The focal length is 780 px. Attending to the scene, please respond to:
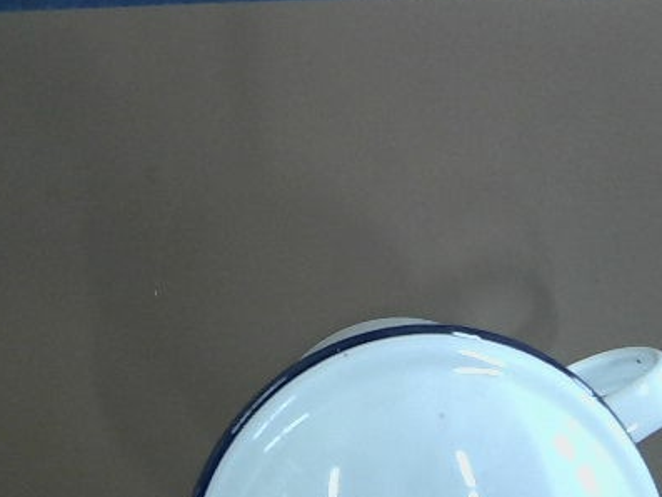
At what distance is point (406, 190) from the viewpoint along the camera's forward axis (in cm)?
27.5

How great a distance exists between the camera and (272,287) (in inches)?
10.85

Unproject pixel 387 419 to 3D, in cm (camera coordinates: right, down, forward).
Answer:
(1.3, 3.8, 17.1)

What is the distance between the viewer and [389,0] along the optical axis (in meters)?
0.275

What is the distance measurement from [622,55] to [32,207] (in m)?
0.216

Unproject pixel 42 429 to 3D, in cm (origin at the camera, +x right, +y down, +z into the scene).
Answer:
(-9.9, 6.2, 27.7)

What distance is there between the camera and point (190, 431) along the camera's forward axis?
276 millimetres

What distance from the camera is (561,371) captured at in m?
0.176

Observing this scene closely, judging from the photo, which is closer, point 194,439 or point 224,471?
point 224,471

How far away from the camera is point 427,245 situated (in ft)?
0.900

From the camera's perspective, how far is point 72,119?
0.277 metres

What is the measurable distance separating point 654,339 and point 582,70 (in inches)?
3.94

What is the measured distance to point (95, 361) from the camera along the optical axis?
10.90 inches

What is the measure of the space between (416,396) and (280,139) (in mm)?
131

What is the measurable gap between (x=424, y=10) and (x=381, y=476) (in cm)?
17.2

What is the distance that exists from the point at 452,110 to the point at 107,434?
0.165 meters

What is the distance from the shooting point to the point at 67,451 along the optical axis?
277mm

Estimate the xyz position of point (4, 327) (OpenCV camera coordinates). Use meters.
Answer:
(-0.113, 0.027, 0.277)

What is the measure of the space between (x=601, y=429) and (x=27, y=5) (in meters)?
0.234

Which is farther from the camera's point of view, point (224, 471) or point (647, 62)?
point (647, 62)

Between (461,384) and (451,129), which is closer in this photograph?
(461,384)
